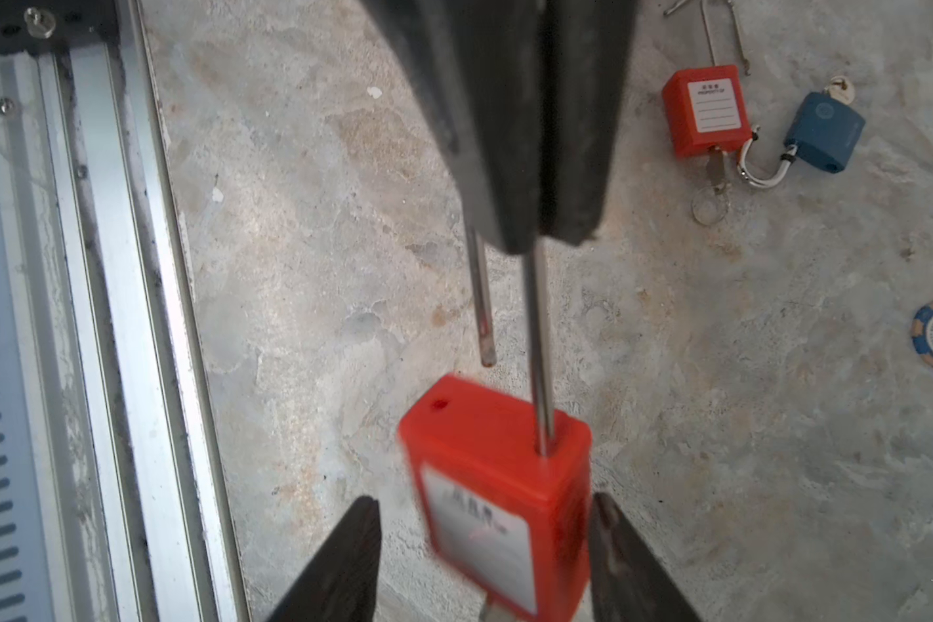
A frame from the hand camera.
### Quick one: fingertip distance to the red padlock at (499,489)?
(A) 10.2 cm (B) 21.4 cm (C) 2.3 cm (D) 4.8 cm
C

